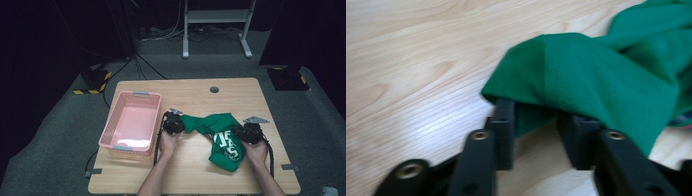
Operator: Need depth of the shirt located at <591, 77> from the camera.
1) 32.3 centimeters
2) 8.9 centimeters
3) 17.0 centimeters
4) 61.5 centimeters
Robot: 2
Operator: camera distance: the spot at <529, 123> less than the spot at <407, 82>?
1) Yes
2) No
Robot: 1
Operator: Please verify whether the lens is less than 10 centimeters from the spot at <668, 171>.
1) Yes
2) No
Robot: 1
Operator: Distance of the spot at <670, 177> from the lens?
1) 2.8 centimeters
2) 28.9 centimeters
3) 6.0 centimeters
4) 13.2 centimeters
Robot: 3
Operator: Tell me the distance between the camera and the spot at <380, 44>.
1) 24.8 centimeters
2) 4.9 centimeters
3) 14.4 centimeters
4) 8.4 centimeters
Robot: 3
